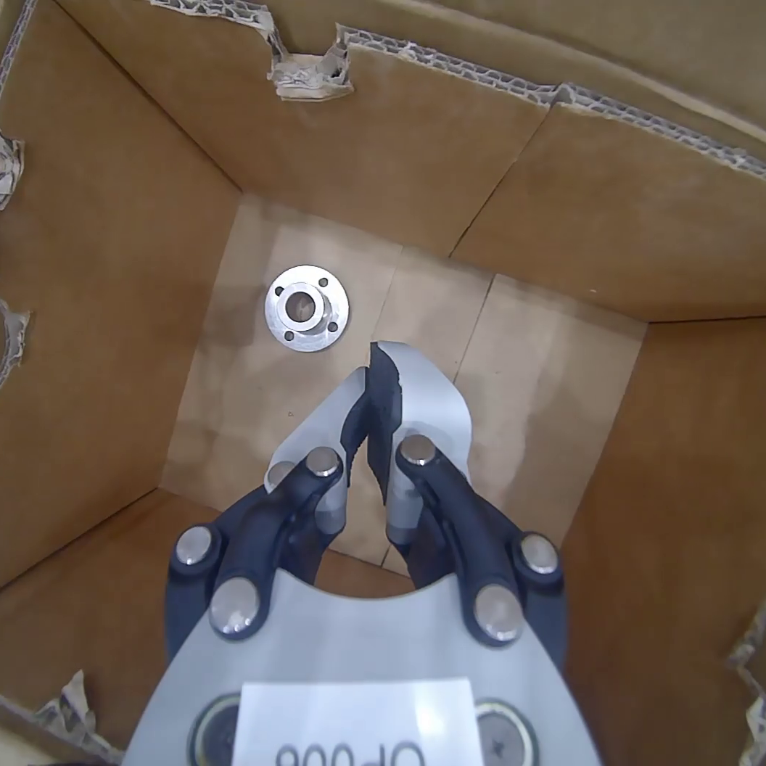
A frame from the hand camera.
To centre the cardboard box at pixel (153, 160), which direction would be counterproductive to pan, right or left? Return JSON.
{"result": "right"}
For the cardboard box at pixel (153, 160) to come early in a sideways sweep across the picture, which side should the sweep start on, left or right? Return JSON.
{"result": "left"}
